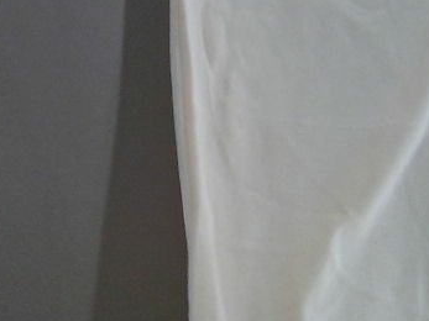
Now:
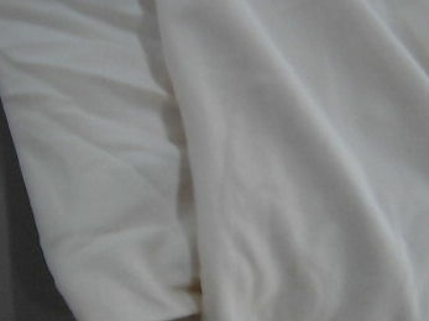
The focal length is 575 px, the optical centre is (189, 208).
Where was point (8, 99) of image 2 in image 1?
out of view
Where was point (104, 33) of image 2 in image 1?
out of view
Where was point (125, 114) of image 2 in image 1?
out of view
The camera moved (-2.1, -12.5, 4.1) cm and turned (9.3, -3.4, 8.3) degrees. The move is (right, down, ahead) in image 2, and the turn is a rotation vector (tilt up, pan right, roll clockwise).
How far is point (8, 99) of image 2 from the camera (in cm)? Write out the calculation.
Same point in image 1: out of view, so can't triangulate
Estimated depth ≈ 17.2 cm
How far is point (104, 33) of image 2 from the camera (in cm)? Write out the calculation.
Same point in image 1: out of view, so can't triangulate
Estimated depth ≈ 17.7 cm
